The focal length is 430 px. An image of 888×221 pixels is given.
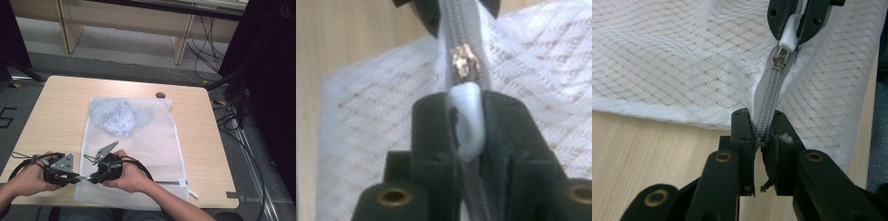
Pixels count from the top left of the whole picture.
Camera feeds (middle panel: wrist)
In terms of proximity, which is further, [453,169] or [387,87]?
[387,87]

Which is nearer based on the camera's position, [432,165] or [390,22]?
[432,165]

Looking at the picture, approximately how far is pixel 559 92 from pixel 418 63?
0.054m

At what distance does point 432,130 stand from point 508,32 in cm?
9.5

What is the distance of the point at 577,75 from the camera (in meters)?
0.155

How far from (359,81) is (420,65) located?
0.025 metres

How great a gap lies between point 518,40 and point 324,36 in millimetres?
82

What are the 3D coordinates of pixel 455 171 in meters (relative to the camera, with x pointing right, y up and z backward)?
(0.002, -0.010, -0.072)

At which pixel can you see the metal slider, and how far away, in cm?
[463, 61], 10.5 cm

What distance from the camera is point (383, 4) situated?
0.183m

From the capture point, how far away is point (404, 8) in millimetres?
180

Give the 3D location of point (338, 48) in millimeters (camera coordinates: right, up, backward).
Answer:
(-45, 27, -178)

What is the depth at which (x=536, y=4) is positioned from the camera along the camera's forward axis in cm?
16.9

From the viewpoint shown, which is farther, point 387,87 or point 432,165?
point 387,87

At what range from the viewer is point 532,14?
0.168 meters

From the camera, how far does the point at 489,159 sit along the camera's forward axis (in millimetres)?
85

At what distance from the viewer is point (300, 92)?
0.173 meters

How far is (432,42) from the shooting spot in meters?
0.167
